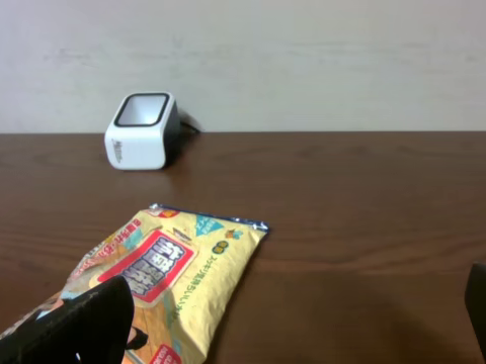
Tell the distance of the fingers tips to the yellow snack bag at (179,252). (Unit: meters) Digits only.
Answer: 0.222
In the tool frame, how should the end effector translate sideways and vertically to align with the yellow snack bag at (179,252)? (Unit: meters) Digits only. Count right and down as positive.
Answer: [-0.100, 0.108]
